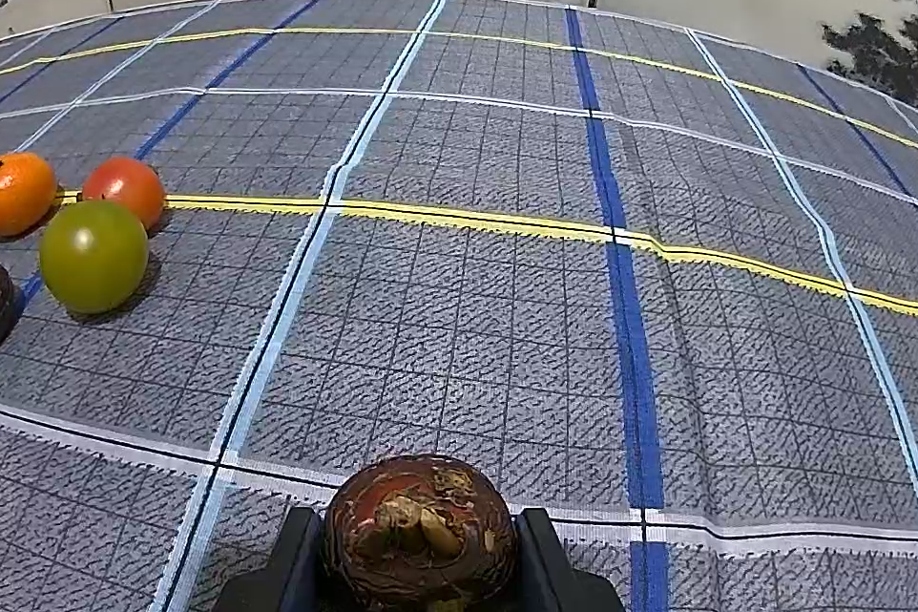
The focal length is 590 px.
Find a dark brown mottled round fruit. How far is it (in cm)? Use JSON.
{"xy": [421, 557], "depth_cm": 10.0}
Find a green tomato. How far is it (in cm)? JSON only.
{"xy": [93, 255], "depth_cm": 15.2}
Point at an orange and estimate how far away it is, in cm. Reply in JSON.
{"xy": [18, 186], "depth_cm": 18.9}
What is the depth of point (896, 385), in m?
0.150
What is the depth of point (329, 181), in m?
0.215
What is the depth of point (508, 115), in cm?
25.3
